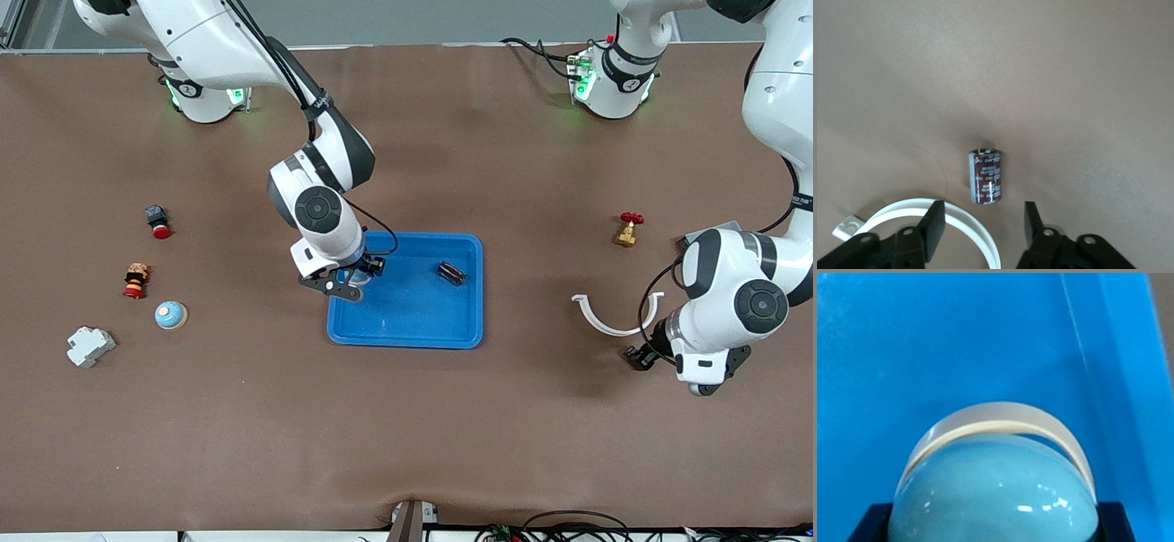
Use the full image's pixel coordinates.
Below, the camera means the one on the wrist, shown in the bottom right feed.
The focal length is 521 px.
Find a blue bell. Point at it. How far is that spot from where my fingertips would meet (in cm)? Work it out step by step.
Where the fingertips would meet: pixel (995, 524), depth ≈ 16.4 cm
Blue bell: pixel (988, 522), depth ≈ 12.3 cm
Ahead = object depth − fingertip depth = 12.3 − 16.4 = -4.1 cm
Right of the fingertips ≈ 0.1 cm
Down from the fingertips ≈ -1.5 cm
Distance = √(ahead² + right² + down²) = √((-4.1)² + 0.1² + (-1.5)²) = 4.4 cm
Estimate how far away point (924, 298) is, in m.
0.190
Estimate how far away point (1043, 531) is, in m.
0.125
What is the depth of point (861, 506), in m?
0.211
